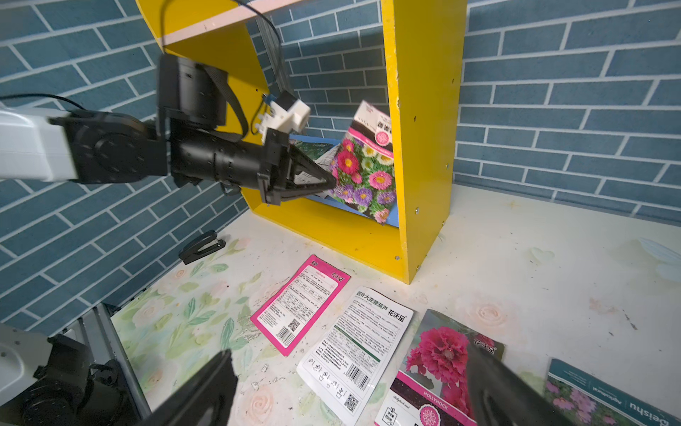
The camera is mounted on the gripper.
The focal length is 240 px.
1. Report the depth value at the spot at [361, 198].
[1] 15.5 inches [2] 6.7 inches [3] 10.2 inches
[1]
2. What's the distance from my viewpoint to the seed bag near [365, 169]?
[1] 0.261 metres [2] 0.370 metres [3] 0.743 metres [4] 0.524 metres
[2]
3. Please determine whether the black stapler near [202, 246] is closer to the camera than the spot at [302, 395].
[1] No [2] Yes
[1]
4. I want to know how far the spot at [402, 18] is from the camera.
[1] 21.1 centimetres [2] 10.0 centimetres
[1]
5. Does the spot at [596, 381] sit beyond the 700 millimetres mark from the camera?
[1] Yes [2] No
[2]
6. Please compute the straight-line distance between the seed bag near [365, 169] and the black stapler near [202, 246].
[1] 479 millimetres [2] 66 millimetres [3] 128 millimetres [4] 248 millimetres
[1]
